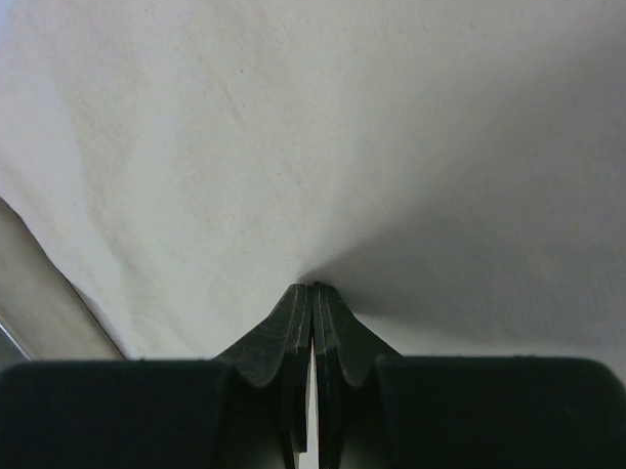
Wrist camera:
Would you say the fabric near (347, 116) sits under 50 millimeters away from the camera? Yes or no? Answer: no
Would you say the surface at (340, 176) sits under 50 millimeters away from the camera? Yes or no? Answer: no
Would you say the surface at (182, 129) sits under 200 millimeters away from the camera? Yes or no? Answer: yes
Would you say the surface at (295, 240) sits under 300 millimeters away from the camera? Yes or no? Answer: yes
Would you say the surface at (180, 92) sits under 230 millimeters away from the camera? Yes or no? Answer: yes
